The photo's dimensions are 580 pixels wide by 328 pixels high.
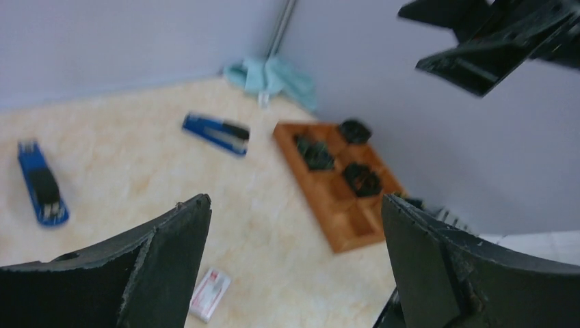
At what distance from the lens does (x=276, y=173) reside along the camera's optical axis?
2.213 ft

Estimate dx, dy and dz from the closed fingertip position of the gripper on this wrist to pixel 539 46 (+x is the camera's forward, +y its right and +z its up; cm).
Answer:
(11.1, 21.8, 12.4)

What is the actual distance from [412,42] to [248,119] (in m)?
0.461

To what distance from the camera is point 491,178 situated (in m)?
0.736

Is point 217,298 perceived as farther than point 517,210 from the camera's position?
No

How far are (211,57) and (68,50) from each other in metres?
0.349

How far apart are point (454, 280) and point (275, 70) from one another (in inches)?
36.32

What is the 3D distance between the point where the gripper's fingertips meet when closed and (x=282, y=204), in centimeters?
47.3

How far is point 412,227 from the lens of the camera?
11.0 cm

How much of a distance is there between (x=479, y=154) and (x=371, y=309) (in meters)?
0.481

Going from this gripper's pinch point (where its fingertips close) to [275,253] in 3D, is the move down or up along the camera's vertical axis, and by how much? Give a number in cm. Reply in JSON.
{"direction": "down", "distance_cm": 14.2}

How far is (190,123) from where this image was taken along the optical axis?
644 millimetres

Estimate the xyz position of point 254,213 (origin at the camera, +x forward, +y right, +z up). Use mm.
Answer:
(574, -78, -96)

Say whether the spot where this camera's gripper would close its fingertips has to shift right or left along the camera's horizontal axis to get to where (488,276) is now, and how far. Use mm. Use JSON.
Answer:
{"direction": "right", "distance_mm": 45}

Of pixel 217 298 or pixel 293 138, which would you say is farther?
pixel 293 138

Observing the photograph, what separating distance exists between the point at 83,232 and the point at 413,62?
0.785 metres

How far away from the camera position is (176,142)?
24.43 inches

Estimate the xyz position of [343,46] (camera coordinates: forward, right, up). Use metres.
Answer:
(0.861, 0.141, 0.343)

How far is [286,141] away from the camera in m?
0.715

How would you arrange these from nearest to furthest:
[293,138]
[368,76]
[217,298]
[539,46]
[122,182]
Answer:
[539,46], [217,298], [122,182], [293,138], [368,76]

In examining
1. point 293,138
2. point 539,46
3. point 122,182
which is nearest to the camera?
point 539,46

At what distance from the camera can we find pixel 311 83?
3.163 ft

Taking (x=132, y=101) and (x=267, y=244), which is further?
(x=132, y=101)

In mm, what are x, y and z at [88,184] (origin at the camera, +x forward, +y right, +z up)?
(482, -340, -34)

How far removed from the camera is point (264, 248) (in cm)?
53.0

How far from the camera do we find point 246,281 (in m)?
0.476

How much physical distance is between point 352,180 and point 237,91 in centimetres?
42.0
